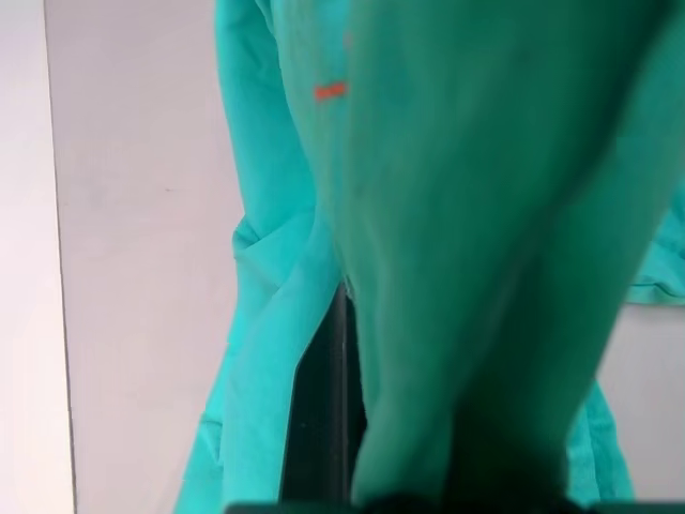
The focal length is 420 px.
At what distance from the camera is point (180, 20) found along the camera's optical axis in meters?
0.32

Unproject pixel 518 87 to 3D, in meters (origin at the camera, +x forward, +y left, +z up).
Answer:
(0.080, -0.034, 0.032)

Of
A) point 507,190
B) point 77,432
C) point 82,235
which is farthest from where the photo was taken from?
point 82,235

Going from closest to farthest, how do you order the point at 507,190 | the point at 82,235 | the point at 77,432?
the point at 507,190 → the point at 77,432 → the point at 82,235

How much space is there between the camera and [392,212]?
8.1 centimetres

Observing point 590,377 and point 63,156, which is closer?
point 590,377

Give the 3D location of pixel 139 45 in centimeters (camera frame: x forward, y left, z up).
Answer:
(32.0, 15.0, 15.9)

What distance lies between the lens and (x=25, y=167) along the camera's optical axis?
0.981 ft

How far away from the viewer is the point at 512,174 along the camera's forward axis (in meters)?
0.08

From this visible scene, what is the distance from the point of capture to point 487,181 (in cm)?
7.8

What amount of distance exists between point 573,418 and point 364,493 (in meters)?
0.04

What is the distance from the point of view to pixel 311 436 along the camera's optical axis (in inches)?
2.36

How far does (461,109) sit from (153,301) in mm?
203

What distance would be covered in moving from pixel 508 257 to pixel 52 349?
0.26 metres

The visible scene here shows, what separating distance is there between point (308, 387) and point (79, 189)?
10.88 inches

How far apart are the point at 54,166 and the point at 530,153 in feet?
1.04

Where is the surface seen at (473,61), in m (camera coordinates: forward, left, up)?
(0.081, -0.026, 0.037)

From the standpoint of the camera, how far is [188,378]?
8.31 inches

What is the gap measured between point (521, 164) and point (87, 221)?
0.27 m

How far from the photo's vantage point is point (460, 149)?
0.08m

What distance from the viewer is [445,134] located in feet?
0.27

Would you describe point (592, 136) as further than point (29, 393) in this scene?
No

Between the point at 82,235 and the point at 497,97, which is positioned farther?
the point at 82,235
